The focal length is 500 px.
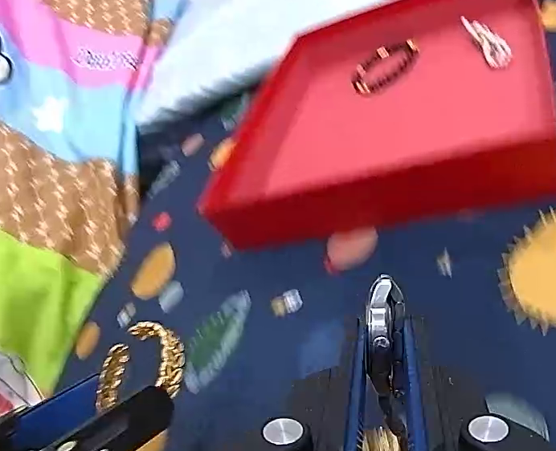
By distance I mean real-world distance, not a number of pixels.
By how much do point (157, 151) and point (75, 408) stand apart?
485 mm

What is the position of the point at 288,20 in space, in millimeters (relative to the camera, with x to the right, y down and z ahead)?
(5, -245, 565)

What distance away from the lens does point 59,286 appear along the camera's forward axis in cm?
53.1

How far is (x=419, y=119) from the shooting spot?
360 mm

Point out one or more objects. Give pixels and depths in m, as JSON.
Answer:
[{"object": "silver watch", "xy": [385, 307], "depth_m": 0.124}]

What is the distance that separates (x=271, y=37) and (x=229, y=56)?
63mm

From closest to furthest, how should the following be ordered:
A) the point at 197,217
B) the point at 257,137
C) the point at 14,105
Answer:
1. the point at 257,137
2. the point at 197,217
3. the point at 14,105

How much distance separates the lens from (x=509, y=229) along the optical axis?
9.89 inches

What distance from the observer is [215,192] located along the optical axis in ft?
1.19

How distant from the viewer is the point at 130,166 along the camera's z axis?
24.32 inches

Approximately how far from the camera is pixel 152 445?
0.31 meters

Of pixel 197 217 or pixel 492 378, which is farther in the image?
pixel 197 217

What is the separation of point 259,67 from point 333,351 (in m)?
0.36

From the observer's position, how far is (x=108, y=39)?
0.76 meters

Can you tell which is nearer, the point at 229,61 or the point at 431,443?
the point at 431,443

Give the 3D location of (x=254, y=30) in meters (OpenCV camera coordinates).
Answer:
(-0.038, -0.247, 0.602)

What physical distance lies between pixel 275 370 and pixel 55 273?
35.6 centimetres

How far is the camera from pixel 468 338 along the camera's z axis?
22.9 cm
